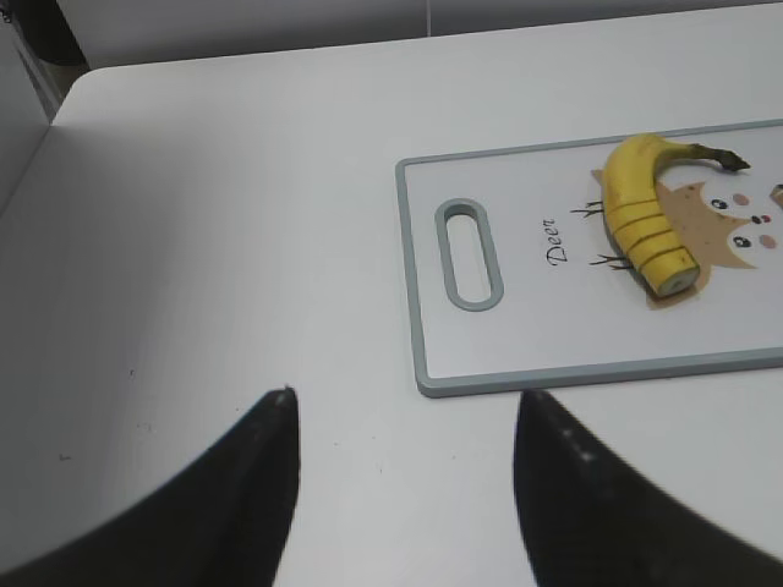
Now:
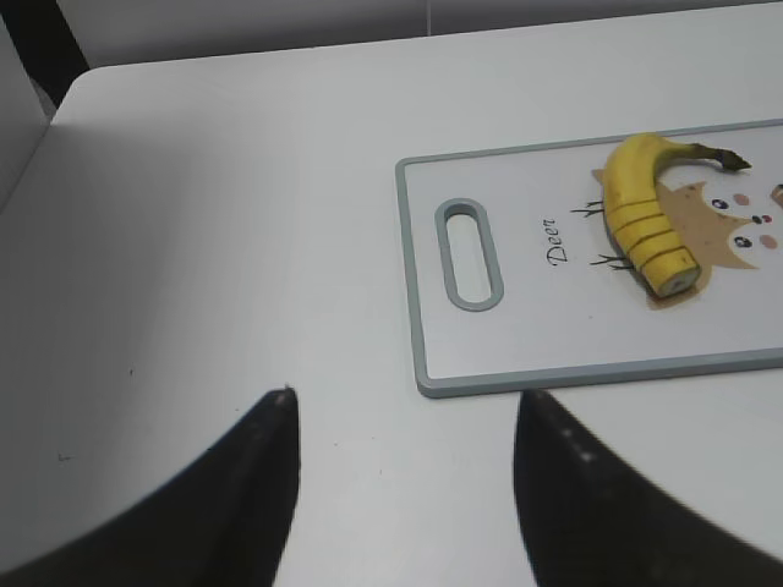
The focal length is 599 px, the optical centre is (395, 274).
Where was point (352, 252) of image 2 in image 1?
[353, 252]
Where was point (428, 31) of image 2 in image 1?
[428, 32]
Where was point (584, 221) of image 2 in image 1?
[583, 222]
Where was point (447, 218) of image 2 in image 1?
[446, 218]
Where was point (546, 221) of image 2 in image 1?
[545, 222]
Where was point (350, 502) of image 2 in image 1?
[350, 501]
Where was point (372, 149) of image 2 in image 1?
[372, 150]
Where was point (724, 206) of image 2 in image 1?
[724, 206]
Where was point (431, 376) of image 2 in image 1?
[431, 375]
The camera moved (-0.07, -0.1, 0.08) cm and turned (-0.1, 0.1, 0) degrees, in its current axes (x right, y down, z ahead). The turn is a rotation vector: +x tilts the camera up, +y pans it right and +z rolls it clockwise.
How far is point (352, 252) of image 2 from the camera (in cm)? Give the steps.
Match in image 1: (353, 252)
Lens distortion: small
With the camera's turn undone = (353, 252) rotated by (0.1, -0.1, 0) degrees = (352, 251)
Shift in y = 251 - 252 = -1 px, too small to triangulate
Estimated depth ≈ 45.8 cm
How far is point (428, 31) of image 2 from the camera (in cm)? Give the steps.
Match in image 1: (428, 32)
Lens distortion: small
With the camera's turn undone = (428, 32) rotated by (0.1, -0.1, 0) degrees = (427, 31)
Shift in x = 427 - 428 = -1 px, too small to triangulate
Estimated depth ≈ 68.4 cm
